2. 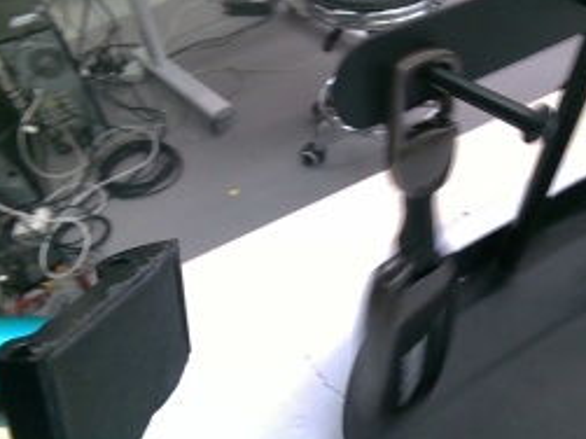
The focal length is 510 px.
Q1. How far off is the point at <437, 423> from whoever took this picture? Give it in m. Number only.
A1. 0.24

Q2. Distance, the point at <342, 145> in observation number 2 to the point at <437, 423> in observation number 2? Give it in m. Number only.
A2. 1.21

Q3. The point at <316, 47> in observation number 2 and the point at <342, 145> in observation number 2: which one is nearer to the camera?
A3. point at <342, 145> in observation number 2

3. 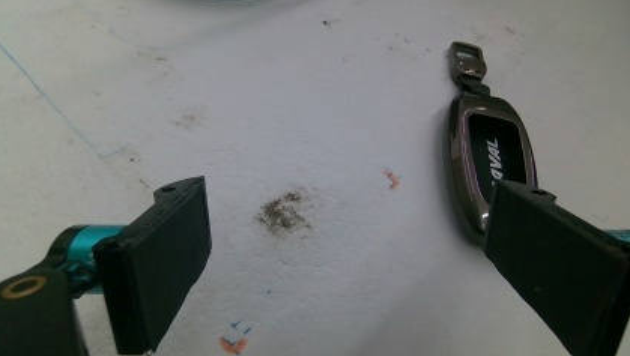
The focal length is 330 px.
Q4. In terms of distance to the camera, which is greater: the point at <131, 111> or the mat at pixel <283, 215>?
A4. point at <131, 111>

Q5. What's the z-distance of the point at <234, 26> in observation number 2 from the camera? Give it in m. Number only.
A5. 1.96

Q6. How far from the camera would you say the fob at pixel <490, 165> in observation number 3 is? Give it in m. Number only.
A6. 0.16

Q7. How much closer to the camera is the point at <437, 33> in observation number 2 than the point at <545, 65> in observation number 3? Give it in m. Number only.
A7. 0.10

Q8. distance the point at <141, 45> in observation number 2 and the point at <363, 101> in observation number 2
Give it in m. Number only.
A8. 1.84

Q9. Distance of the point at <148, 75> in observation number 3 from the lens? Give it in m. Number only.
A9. 0.19

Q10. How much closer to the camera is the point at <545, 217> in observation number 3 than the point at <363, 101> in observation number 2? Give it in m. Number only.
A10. 0.05

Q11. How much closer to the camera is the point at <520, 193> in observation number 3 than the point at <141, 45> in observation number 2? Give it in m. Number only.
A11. 1.73

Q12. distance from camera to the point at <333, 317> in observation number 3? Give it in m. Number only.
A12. 0.12

